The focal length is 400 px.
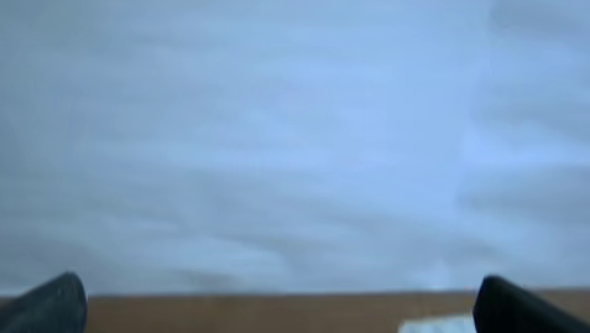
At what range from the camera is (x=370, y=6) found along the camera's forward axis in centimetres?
49.0

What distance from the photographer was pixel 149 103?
524 millimetres

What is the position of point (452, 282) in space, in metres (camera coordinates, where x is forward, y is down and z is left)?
(0.668, 0.189, -0.256)

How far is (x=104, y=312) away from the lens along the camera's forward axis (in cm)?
60.5

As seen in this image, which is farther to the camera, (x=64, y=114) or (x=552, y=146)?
(x=552, y=146)

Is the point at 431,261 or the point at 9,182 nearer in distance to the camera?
the point at 9,182

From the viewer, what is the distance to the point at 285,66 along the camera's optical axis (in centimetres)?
51.4

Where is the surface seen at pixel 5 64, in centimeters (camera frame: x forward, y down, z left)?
(49.2, -13.0, 37.2)

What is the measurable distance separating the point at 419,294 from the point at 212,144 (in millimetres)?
411

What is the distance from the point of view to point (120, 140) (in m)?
0.54

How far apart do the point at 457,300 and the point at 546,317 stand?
0.64 m

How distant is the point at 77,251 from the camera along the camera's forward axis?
0.61 metres

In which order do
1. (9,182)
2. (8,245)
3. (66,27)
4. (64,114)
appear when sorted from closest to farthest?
(66,27) < (64,114) < (9,182) < (8,245)

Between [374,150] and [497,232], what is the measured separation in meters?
0.25

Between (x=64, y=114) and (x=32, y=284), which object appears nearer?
(x=64, y=114)

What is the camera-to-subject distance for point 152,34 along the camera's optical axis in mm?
488

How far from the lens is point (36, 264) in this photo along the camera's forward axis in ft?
2.01

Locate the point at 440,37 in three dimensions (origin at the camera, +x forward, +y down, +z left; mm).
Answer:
(511, -164, -186)

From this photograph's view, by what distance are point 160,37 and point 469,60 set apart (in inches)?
15.70

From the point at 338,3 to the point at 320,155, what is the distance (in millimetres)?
202

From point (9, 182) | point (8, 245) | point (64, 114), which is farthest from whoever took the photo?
point (8, 245)

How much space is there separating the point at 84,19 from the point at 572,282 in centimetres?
83.6

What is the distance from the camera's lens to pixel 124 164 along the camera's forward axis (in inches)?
21.93
